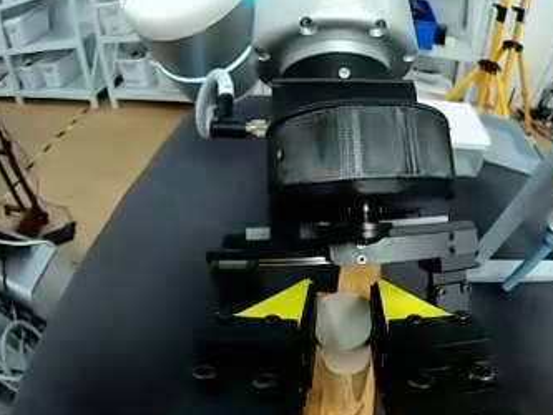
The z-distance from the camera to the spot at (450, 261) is 15.4 centimetres.
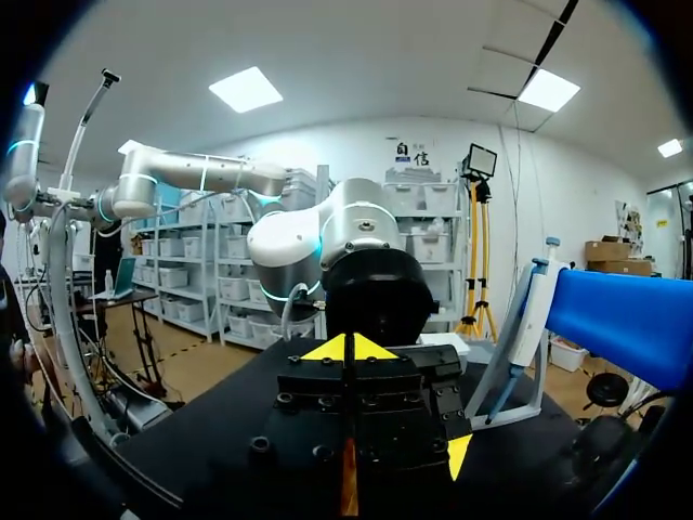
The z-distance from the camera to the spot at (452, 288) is 205.0 centimetres.
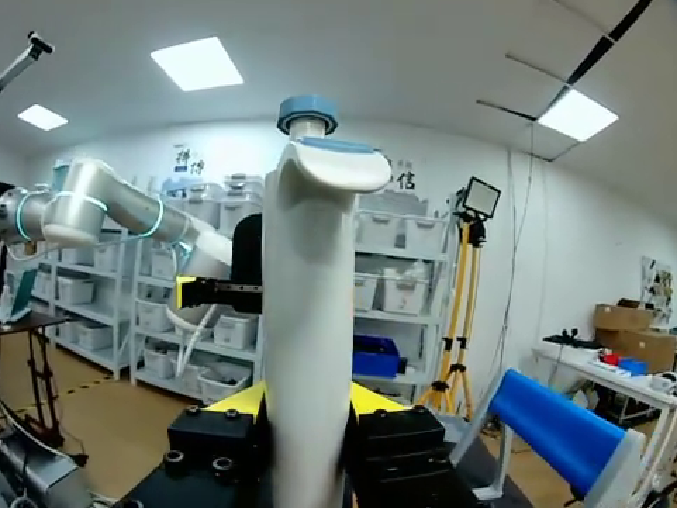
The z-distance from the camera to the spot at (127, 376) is 201.1 centimetres.
